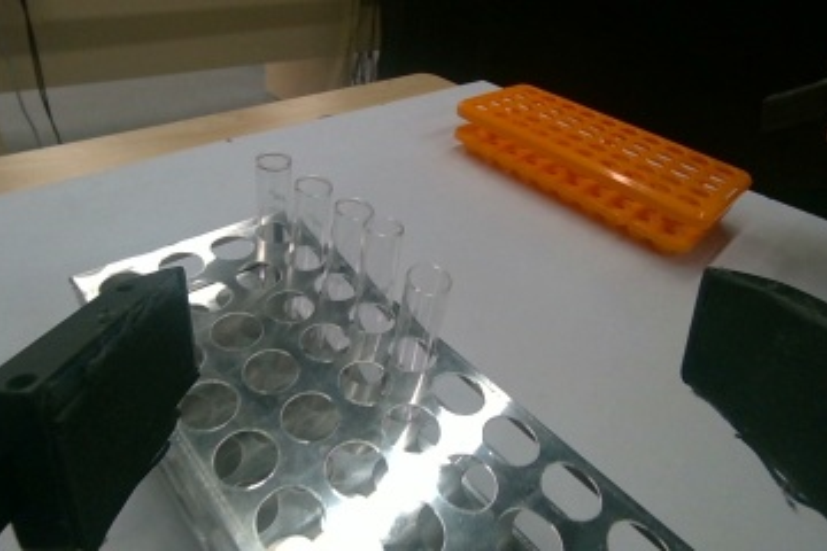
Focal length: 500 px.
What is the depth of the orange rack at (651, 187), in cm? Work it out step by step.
True size: about 23.5 cm
Edges: (459, 110), (718, 217)
Apparent size = sqrt((718 - 459)^2 + (217 - 110)^2) = 280 px
Distance from the camera = focal length * true size / apparent size = 500 * 23.5 / 280 = 42.0 cm
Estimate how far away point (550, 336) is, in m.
0.309
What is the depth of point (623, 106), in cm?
108.8
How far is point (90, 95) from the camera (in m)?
1.962
